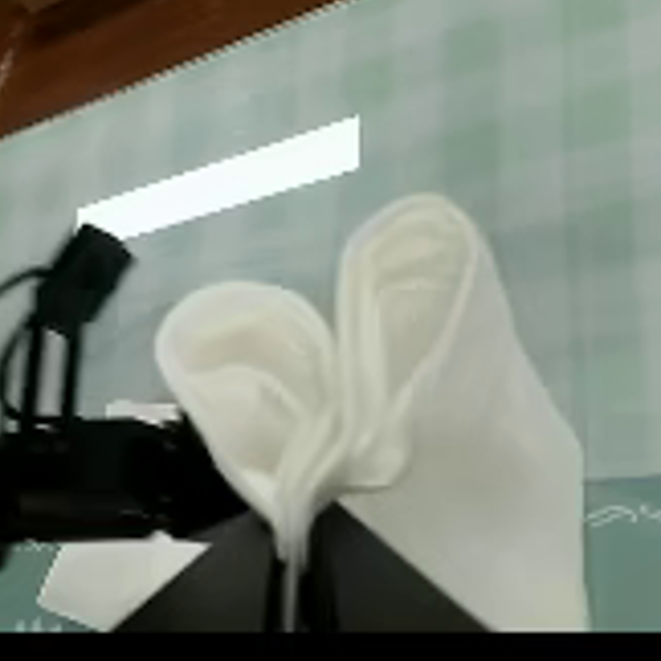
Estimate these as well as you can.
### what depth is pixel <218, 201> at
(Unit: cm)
I'd say 68.6 cm.

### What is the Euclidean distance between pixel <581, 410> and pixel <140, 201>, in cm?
The distance is about 39.3 cm.

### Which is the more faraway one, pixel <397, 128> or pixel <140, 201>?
It would be pixel <140, 201>.

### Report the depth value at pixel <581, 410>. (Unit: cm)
49.4 cm or so.

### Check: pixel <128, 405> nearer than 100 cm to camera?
Yep

